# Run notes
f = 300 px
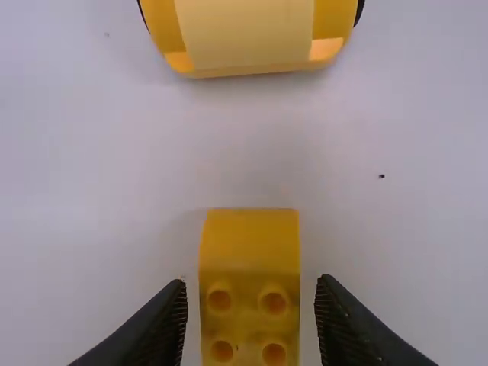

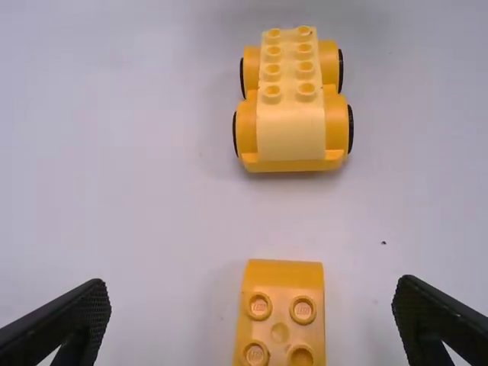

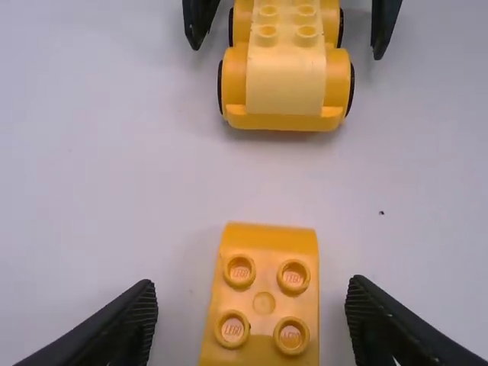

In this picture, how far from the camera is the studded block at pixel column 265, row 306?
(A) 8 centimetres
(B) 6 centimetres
(A) 8 centimetres
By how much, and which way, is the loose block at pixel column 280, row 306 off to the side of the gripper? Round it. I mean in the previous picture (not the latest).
right: 1 centimetre
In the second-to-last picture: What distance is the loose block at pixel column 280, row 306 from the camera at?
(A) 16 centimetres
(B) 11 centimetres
(B) 11 centimetres
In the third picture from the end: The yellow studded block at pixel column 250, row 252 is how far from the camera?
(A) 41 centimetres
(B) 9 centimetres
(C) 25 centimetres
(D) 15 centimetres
(B) 9 centimetres
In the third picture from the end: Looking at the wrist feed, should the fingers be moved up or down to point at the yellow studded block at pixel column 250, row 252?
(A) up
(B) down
(A) up
